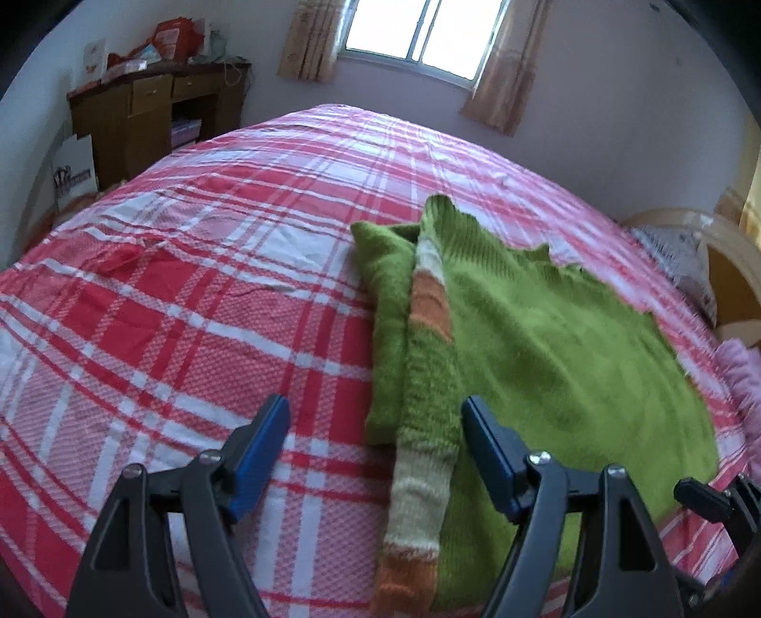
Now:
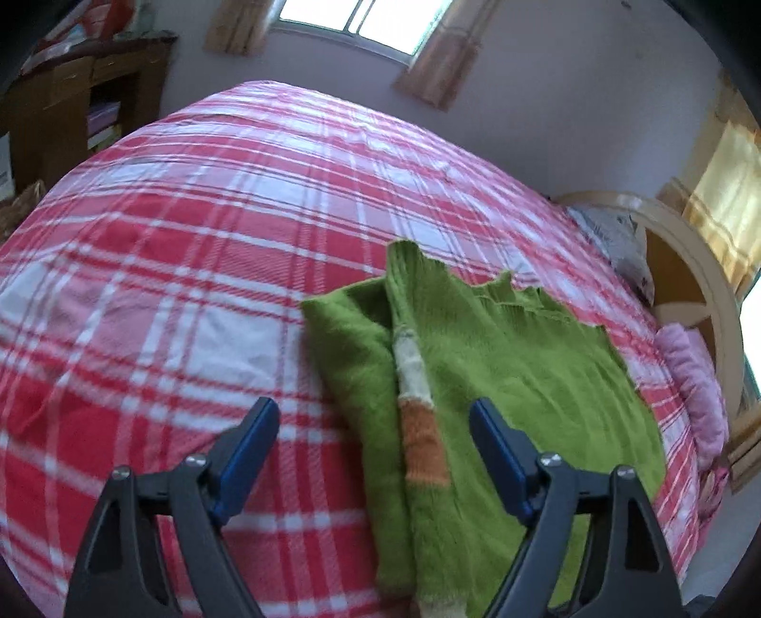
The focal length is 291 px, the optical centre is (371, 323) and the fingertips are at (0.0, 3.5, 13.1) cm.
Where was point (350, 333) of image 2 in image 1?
[383, 237]
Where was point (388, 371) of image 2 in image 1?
[408, 258]
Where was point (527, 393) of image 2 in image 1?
[555, 326]
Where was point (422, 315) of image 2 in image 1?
[449, 243]
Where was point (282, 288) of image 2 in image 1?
[340, 222]
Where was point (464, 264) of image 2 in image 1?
[506, 239]
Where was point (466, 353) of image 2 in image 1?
[491, 278]
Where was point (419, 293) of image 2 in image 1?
[448, 229]
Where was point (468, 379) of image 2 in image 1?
[491, 293]
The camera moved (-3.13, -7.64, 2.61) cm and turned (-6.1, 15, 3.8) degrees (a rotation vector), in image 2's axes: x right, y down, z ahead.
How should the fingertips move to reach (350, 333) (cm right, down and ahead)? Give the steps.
Same point in image 1: (383, 237)
Lens distortion: small
Corrected for the turn = (383, 237) rotated by (6.1, -15, -3.8) degrees = (297, 201)
Disparity in y = 201 − 333 = -132 px
Pixels from centre = 201 − 323 = -122 px
Depth = (focal length × move down − pixels from centre × move ahead) / disparity = (291 × (-7.64) − (-122) × 2.61) / (-132) = (-2223.24 − (-318.42)) / (-132) = -1904.82 / (-132) = 14.4 cm
Right of the camera = (x − centre x) × depth / focal length = (350 − 371) × 14.4 / 291 = -1.0 cm
Down from the camera = (y − centre y) × depth / focal length = (333 − 323) × 14.4 / 291 = 0.5 cm
Offset = (right, down, depth) − fingertips = (-1.0, 0.5, 14.4) − (0.0, 3.5, 13.1) = (-1.0, -3.0, 1.3) cm
Is that point where the fingertips would close? no
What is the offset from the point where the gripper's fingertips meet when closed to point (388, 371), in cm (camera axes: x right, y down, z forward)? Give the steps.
Same point in image 1: (408, 258)
Lens distortion: small
Corrected for the turn = (408, 258) rotated by (6.1, -15, -3.8) degrees = (326, 224)
Disparity in y = 224 − 371 = -147 px
Pixels from centre = 224 − 323 = -99 px
Depth = (focal length × move down − pixels from centre × move ahead) / disparity = (291 × (-7.64) − (-99) × 2.61) / (-147) = (-2223.24 − (-258.39)) / (-147) = -1964.85 / (-147) = 13.4 cm
Right of the camera = (x − centre x) × depth / focal length = (388 − 371) × 13.4 / 291 = 0.8 cm
Down from the camera = (y − centre y) × depth / focal length = (371 − 323) × 13.4 / 291 = 2.2 cm
Offset = (right, down, depth) − fingertips = (0.8, 2.2, 13.4) − (0.0, 3.5, 13.1) = (0.8, -1.3, 0.3) cm
Is that point where the fingertips would close? maybe
